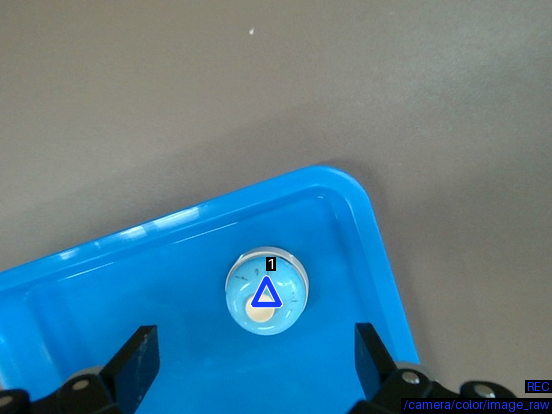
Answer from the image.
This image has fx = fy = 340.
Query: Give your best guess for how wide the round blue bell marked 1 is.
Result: 60 millimetres
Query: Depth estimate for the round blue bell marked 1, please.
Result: 228 millimetres
